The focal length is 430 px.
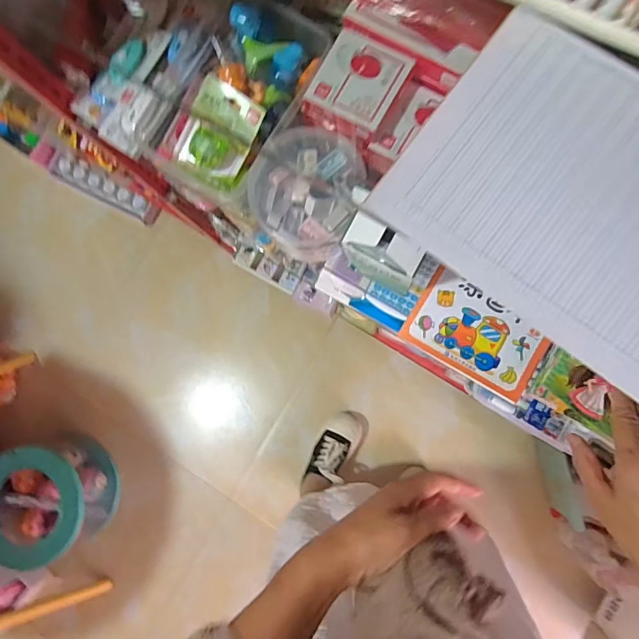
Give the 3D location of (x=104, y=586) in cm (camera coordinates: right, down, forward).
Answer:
(-57.4, 71.4, 114.1)

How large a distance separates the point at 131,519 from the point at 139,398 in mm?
325

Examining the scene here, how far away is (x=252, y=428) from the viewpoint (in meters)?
1.167

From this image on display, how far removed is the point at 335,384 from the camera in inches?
45.20

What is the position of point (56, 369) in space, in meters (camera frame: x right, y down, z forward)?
(-0.756, 0.145, 1.229)

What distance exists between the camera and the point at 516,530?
1.092m

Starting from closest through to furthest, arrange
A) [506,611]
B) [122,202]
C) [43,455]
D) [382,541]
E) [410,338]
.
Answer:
1. [382,541]
2. [410,338]
3. [506,611]
4. [43,455]
5. [122,202]

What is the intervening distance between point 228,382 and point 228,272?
31.1 centimetres

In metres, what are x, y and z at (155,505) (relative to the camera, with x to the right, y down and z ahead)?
(-0.446, 0.505, 1.161)

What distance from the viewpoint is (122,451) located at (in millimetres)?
1195

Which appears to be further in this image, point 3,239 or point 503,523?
point 3,239

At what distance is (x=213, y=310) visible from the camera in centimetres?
123.3

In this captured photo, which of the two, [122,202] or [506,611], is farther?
[122,202]

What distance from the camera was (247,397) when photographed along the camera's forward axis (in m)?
1.182

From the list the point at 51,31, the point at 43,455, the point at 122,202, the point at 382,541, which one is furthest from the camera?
the point at 122,202

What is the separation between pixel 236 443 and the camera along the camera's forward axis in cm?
116.3

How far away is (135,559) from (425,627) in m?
1.108

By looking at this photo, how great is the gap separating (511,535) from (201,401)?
35.14 inches

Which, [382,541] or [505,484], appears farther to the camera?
[505,484]

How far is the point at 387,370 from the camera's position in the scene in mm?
1123

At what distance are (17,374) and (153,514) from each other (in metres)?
0.559

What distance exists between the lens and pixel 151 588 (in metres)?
1.152

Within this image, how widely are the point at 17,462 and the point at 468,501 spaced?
1161mm
